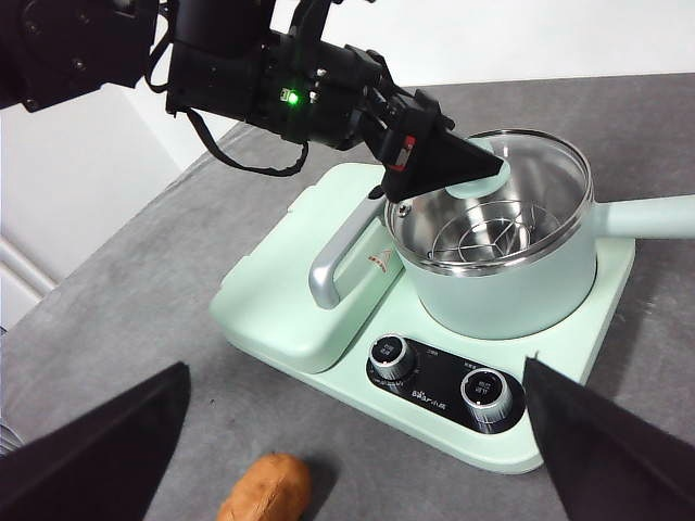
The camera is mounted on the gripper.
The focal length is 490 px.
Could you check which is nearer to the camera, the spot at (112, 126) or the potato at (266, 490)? The potato at (266, 490)
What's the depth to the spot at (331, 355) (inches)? 16.8 inches
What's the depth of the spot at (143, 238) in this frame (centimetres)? 84.7 centimetres
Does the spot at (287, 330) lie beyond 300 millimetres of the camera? Yes
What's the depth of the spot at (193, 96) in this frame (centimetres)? 28.7 centimetres
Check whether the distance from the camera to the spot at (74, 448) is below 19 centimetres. Yes
